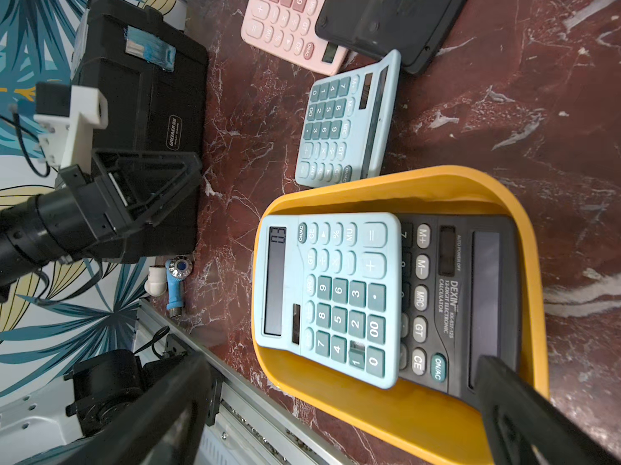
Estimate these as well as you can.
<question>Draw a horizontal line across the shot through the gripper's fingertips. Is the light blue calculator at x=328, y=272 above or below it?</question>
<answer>above</answer>
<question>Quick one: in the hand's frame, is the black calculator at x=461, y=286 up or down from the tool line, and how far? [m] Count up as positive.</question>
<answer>-0.042</answer>
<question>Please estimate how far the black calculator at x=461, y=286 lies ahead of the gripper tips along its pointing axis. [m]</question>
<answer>0.089</answer>
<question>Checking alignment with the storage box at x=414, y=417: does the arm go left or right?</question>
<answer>right</answer>
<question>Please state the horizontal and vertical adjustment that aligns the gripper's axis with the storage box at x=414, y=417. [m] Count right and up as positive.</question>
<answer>[0.051, -0.119]</answer>
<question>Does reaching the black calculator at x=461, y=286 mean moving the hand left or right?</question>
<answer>right</answer>
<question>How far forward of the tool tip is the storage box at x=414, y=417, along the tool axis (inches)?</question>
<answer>2.1</answer>
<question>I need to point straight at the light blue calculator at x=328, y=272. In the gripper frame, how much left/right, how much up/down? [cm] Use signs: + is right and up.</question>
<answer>[-1.2, -6.6]</answer>
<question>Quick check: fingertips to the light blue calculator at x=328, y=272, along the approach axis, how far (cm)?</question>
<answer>13.3</answer>
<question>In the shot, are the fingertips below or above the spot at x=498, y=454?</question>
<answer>above</answer>
